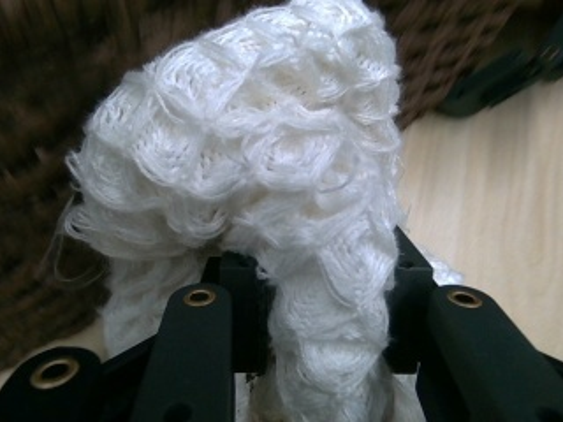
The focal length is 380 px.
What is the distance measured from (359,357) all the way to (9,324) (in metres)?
0.101

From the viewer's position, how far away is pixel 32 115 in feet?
0.211

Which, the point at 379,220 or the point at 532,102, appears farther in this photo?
the point at 532,102

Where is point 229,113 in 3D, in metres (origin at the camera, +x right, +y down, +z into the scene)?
(-0.009, -0.017, 0.066)

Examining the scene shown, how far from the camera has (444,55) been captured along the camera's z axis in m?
0.154

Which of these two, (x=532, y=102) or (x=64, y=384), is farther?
(x=532, y=102)

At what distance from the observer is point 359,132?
74 mm

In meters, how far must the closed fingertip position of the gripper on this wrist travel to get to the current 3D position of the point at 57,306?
0.081

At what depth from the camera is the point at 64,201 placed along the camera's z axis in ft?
0.240

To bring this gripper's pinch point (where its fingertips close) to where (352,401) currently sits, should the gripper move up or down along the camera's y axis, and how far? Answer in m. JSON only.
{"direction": "down", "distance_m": 0.029}

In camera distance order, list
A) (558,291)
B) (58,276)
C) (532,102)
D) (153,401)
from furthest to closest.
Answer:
(532,102)
(558,291)
(58,276)
(153,401)

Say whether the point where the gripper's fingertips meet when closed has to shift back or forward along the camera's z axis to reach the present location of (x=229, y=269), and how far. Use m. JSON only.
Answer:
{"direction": "back", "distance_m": 0.039}

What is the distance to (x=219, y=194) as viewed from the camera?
6.8 centimetres

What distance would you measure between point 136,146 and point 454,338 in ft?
0.198

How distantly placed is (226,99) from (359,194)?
0.097 feet

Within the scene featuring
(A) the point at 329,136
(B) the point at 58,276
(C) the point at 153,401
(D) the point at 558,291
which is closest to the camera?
(C) the point at 153,401

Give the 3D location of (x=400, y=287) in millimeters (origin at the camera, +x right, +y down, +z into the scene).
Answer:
(23, 15, 76)

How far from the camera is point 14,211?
7.8 centimetres

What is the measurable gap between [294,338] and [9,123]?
0.203ft

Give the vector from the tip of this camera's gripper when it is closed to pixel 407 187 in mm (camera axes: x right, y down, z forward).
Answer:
(53, -19, 71)

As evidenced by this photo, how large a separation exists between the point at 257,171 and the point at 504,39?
222 mm

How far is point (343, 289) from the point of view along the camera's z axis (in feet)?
0.228

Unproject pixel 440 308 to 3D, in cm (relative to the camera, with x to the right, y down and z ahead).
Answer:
(2.8, 1.7, 6.8)

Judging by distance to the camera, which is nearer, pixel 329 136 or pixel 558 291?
pixel 329 136

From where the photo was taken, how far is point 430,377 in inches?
2.78

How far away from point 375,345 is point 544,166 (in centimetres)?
17.4

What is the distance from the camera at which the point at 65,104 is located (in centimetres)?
6.7
